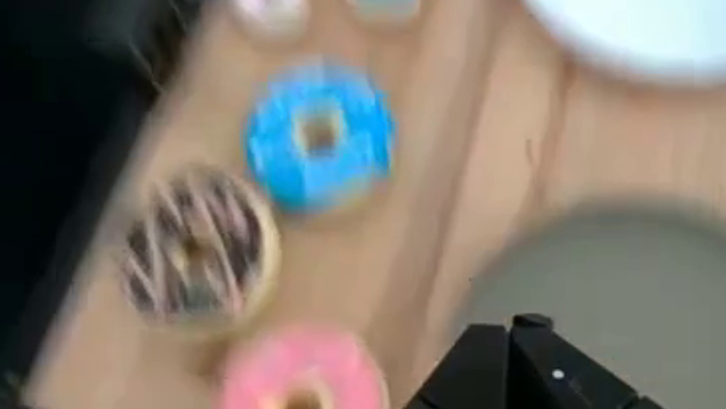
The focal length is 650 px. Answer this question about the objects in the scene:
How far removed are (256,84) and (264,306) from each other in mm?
132

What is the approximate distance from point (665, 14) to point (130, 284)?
329 mm

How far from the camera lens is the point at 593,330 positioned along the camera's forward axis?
0.311 m

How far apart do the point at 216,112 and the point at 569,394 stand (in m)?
0.340

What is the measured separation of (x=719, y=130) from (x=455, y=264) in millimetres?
170

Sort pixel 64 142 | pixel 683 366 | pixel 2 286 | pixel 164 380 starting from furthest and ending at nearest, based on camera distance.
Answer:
pixel 64 142
pixel 2 286
pixel 164 380
pixel 683 366

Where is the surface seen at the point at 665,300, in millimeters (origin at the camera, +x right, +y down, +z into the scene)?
(154, 49, 312)

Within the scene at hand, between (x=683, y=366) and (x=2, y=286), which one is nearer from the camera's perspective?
(x=683, y=366)

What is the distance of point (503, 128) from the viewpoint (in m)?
0.363

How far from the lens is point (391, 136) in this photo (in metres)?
0.345

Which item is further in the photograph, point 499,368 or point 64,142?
point 64,142

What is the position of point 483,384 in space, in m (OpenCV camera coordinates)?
(0.014, 0.021, 0.074)

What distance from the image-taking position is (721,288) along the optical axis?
30.9cm

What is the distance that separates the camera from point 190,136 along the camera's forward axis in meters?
0.381

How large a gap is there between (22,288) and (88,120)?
10.0cm

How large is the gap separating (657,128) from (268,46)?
23.3 cm

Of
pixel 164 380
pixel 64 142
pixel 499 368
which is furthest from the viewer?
pixel 64 142

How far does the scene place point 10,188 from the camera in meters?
0.384

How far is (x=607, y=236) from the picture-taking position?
0.327 m

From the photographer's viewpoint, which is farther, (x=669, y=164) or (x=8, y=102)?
(x=8, y=102)

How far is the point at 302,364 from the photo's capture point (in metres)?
0.301

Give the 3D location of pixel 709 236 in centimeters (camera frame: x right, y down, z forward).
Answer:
(18.0, 1.6, 31.7)

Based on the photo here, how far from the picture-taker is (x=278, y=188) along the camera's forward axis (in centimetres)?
34.0
